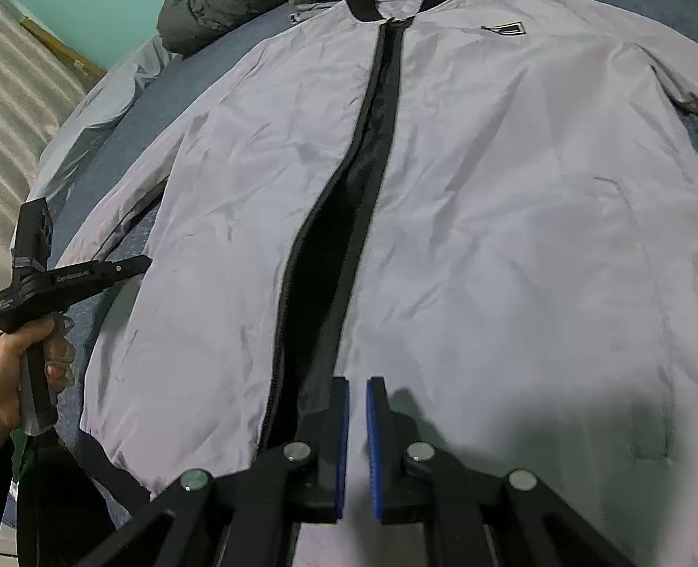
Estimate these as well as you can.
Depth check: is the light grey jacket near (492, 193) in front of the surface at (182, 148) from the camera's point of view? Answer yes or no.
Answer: yes
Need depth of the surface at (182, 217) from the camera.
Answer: 28.8 cm
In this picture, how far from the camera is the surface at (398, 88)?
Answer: 23.1 cm
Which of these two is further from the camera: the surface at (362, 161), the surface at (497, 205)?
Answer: the surface at (362, 161)
